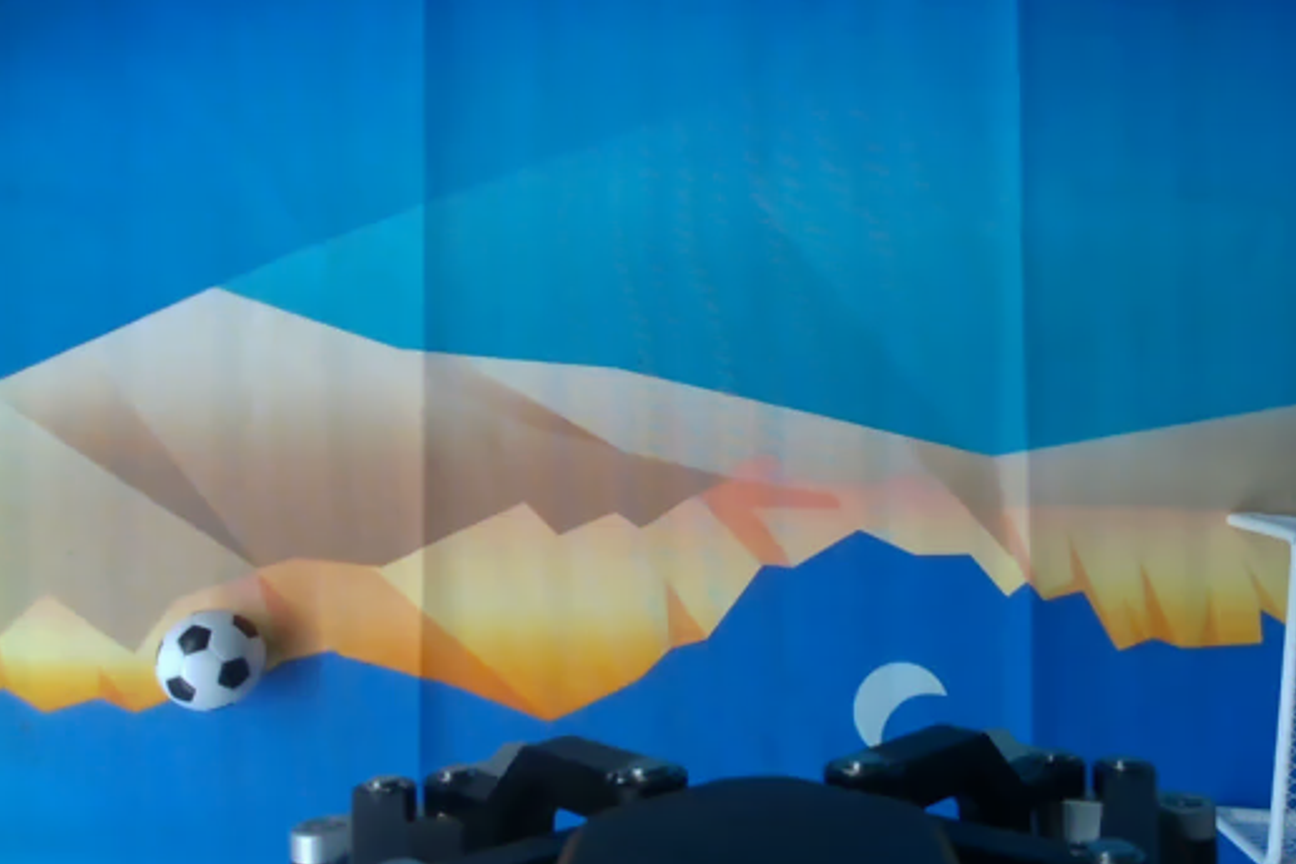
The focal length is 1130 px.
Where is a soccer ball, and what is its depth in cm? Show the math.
Location: (212, 646)
Edge pixels: (210, 611), (210, 709)
Size in the image = 709 - 611 = 98 px
Real size: about 3.4 cm
Depth = focal length * real size / size in the image = 1130 * 3.4 / 98 = 39.2 cm
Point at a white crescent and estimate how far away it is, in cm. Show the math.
Location: (900, 681)
Edge pixels: (854, 722), (925, 671)
Size in the image = sqrt((925 - 854)^2 + (722 - 671)^2) = 87 px
Real size: about 3.3 cm
Depth = focal length * real size / size in the image = 1130 * 3.3 / 87 = 42.9 cm
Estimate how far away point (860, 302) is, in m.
0.432
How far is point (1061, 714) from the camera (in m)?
0.432
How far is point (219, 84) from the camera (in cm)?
42.8
